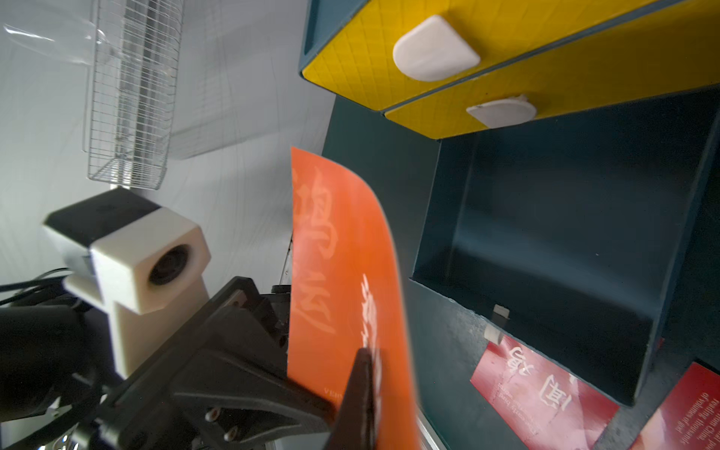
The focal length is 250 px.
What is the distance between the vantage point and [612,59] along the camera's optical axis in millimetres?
116

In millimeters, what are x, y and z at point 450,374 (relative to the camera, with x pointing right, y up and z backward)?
(102, -170, -300)

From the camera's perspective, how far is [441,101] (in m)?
0.180

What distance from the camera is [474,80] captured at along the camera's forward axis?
0.149m

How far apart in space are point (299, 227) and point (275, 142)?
64.0 centimetres

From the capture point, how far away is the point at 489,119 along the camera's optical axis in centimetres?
17.9

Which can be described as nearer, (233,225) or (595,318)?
(595,318)

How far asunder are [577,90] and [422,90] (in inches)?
3.42

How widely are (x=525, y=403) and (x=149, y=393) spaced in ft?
0.950

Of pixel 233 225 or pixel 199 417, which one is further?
pixel 233 225

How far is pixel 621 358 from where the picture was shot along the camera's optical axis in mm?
189

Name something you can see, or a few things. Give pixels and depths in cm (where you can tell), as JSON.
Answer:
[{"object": "orange postcard", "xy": [339, 252]}, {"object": "open drawer", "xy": [545, 252], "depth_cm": 23.8}]

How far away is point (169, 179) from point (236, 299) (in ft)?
2.012

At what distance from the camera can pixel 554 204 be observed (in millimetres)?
238

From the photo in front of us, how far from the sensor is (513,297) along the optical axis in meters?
0.255

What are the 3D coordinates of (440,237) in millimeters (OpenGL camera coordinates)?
(90, -18, -300)

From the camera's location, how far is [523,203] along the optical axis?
0.259m

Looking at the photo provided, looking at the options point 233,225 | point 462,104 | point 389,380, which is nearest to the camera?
point 389,380
